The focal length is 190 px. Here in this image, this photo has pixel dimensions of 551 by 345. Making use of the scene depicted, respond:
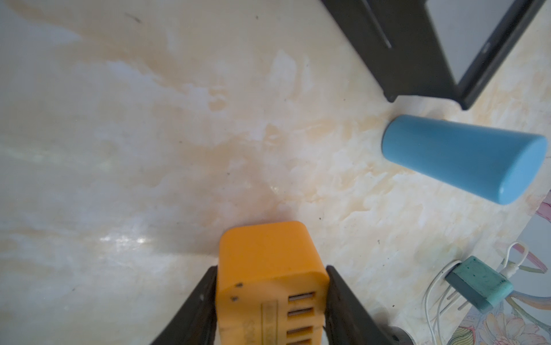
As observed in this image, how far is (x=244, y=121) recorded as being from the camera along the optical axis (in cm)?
8.7

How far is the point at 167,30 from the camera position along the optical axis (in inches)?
2.61

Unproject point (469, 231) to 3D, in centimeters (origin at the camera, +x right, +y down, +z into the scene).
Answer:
(24.2, 7.3, 23.7)

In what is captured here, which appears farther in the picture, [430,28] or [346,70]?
[346,70]

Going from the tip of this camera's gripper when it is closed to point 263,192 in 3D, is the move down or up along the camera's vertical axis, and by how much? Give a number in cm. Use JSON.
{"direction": "up", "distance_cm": 3.9}

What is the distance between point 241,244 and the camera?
8.9cm

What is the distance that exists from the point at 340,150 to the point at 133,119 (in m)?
0.101

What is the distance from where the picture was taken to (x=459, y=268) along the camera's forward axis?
9.91 inches

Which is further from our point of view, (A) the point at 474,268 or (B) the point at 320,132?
(A) the point at 474,268

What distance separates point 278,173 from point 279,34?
59 mm

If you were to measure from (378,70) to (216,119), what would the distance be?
8.3cm

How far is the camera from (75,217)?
0.243 ft

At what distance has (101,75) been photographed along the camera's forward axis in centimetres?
6.4

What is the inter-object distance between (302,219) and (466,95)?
94 millimetres

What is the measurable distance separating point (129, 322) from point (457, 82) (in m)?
0.181

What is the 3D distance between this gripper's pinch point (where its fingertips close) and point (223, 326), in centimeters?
2.8

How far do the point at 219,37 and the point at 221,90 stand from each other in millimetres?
17

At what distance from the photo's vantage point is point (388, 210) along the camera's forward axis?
153 mm

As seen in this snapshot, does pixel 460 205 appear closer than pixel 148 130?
No

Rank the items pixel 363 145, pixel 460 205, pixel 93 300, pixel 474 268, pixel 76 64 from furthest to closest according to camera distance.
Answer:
pixel 474 268 > pixel 460 205 > pixel 363 145 > pixel 93 300 > pixel 76 64

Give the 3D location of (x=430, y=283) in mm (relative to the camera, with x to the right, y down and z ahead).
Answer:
(200, 137, 245)

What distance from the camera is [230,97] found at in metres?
0.081

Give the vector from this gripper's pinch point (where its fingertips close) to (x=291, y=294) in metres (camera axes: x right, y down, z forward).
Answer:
(0.007, -0.003, -0.017)

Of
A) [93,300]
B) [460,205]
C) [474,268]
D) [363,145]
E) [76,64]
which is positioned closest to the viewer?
[76,64]

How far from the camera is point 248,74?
8.1 centimetres

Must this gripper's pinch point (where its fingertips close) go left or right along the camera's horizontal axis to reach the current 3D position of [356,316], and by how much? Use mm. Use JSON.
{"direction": "right", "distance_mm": 28}

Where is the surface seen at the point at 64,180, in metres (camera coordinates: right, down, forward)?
(-0.075, 0.004, 0.069)
